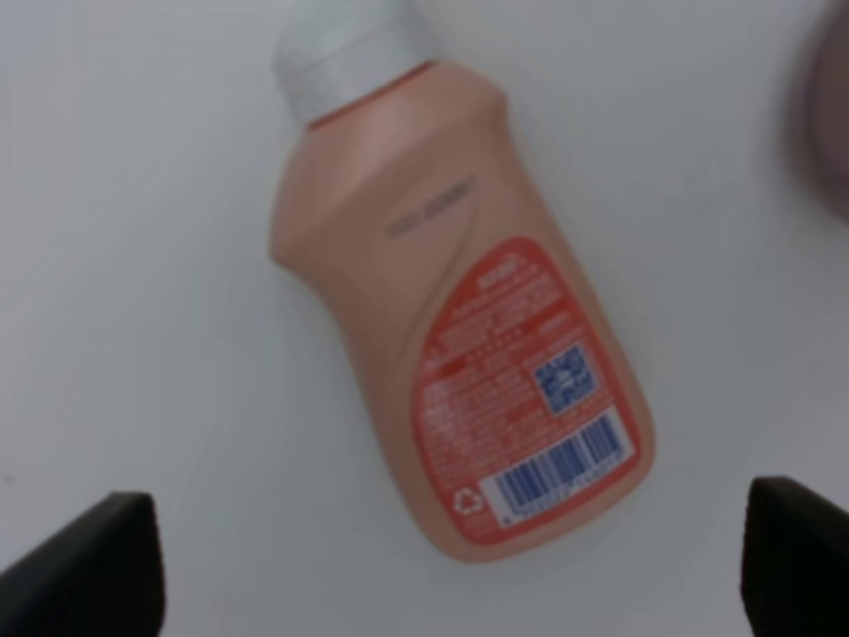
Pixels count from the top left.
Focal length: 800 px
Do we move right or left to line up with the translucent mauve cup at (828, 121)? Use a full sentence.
To line up with the translucent mauve cup at (828, 121), the gripper must shift right.
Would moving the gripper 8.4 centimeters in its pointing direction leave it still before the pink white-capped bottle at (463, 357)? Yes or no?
no
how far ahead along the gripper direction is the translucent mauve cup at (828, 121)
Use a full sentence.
To be level with the translucent mauve cup at (828, 121), the gripper must still advance 8.2 centimeters.
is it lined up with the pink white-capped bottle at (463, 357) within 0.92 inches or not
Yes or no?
yes
